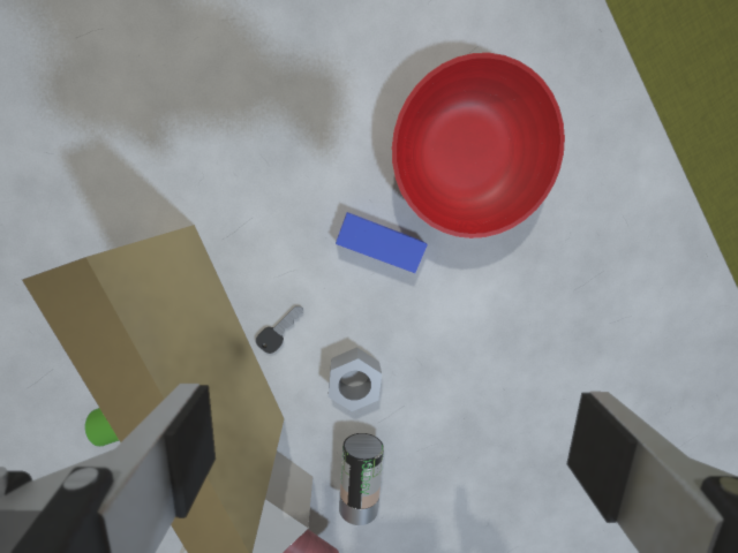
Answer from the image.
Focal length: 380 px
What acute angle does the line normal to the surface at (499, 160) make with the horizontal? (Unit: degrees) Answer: 89 deg
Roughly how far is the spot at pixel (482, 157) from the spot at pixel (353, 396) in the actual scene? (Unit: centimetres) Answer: 20.1 cm
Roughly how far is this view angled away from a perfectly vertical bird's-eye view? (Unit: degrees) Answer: 15 deg
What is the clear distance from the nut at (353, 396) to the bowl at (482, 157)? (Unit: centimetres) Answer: 11.0 cm
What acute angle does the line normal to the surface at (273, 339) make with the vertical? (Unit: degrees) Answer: 0 deg
